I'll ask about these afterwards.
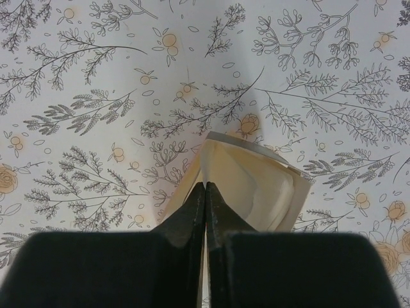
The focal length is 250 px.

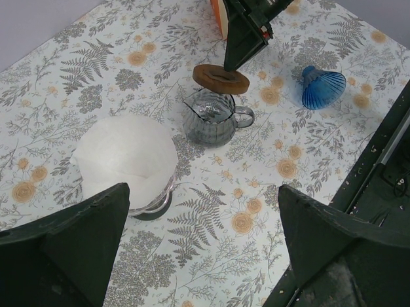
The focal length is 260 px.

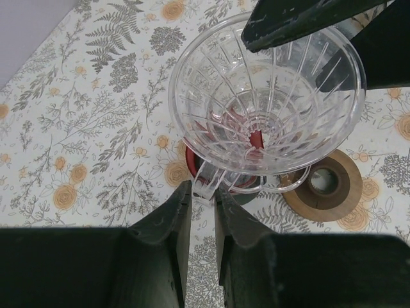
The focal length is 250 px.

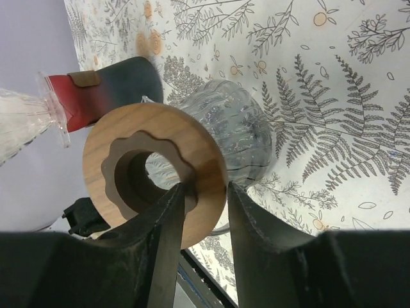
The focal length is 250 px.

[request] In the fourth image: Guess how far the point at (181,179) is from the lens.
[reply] 14.6 cm
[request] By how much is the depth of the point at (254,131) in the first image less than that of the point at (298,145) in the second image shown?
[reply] 30.5 cm
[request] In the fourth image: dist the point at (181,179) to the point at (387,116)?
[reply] 13.0 cm
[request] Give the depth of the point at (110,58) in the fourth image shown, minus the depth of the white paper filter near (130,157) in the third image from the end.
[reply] 17.1 cm
